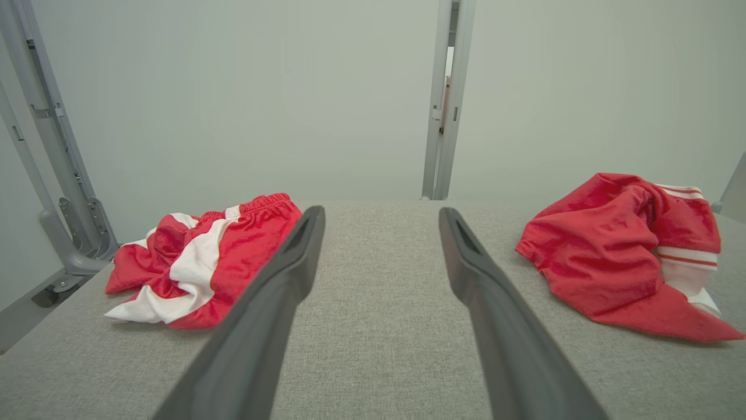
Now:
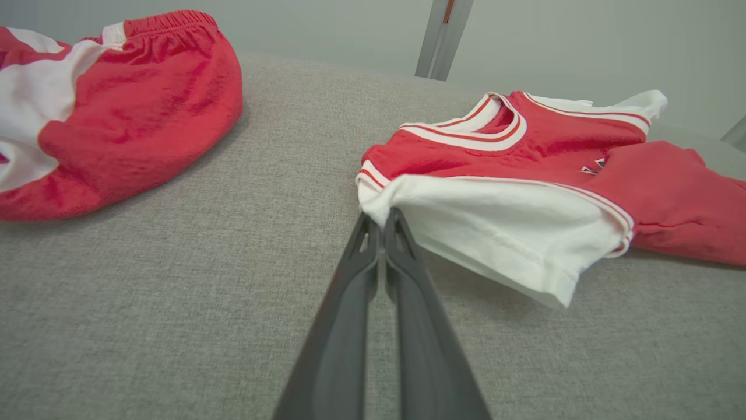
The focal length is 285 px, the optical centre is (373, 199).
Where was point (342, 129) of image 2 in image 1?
[370, 251]
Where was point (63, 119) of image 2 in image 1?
[215, 267]
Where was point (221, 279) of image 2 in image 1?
[308, 355]
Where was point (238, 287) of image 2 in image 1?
[319, 359]
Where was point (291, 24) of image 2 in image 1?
[323, 169]
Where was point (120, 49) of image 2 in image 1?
[237, 221]
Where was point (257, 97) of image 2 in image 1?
hidden
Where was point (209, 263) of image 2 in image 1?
[300, 347]
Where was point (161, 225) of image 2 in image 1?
hidden
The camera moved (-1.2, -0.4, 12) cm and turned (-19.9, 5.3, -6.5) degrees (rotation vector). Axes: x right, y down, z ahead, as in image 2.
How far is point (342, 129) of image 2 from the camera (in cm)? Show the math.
In image 1: (370, 251)
Lens distortion: small
With the camera's turn undone = (370, 251) rotated by (19.9, -5.3, 6.5) degrees = (343, 149)
Parallax in y = 149 − 129 = 20 px
Pixels from centre = 149 − 199 = -50 px
Depth = (focal length × move down − pixels from centre × move ahead) ÷ parallax = (285 × (-0.4) − (-50) × 12) ÷ 20 = (-114 − (-600)) ÷ 20 = 486 ÷ 20 = 24.3 cm
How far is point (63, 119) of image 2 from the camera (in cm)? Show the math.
In image 1: (215, 267)
Lens distortion: too large to triangulate
Depth ≈ 15.0 cm
